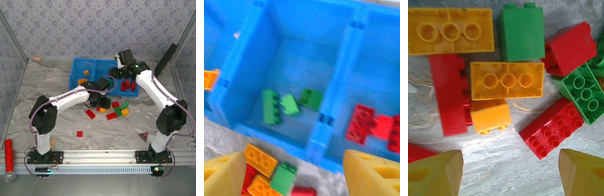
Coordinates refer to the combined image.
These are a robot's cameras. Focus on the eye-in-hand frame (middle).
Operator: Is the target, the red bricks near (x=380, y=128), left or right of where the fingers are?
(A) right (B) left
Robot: A
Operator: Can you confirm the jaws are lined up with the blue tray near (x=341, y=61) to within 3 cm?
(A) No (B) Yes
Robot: A
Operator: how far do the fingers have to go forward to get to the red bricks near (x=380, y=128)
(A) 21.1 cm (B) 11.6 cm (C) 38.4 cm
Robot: B
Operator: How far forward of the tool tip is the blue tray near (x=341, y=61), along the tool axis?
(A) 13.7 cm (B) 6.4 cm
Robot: A
